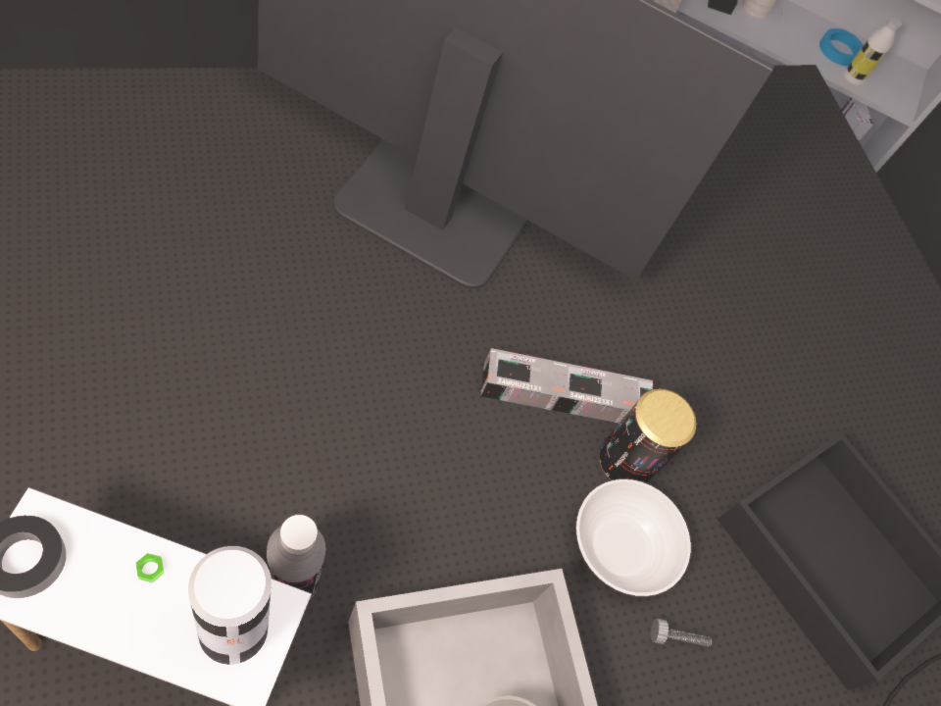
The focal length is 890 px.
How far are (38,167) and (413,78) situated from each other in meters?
0.457

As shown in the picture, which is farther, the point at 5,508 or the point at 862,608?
the point at 862,608

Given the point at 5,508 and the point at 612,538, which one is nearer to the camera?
the point at 5,508

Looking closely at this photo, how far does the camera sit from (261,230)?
106.9cm

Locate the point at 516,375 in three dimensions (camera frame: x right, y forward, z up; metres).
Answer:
(0.051, 1.001, -0.025)

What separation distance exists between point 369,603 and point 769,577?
45.0 cm

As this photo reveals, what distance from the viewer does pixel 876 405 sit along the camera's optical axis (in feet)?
3.723

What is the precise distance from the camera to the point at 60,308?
96.4cm

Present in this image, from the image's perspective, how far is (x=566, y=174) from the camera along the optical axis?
0.983 meters

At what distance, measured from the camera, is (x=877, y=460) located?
1.092 metres

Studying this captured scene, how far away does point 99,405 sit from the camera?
3.015 feet

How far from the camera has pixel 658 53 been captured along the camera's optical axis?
2.688 ft

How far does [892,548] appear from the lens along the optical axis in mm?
1031

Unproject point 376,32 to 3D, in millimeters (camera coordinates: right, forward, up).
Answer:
(-101, 962, 346)

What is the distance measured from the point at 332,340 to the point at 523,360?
0.719 ft

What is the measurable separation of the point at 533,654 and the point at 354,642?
18.1cm

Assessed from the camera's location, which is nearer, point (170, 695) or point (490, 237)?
point (170, 695)
